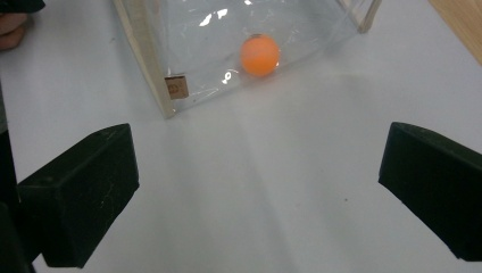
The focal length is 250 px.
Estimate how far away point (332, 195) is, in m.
0.236
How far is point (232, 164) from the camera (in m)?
0.246
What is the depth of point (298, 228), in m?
0.229
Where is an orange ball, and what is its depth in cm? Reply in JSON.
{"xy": [259, 55], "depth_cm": 25.8}
